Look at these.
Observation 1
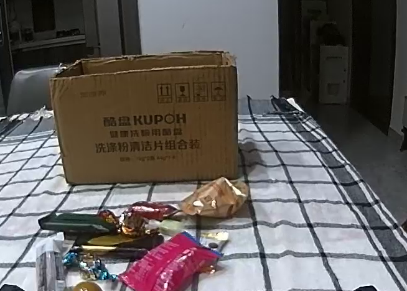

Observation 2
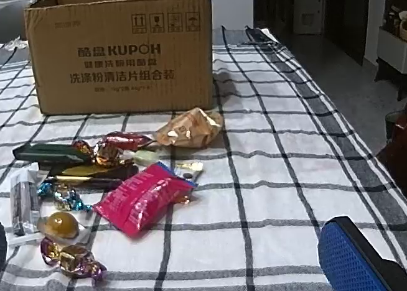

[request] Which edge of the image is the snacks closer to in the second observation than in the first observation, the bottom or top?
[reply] top
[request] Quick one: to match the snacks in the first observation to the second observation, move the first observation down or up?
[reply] up
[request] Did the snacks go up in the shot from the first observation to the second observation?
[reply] yes
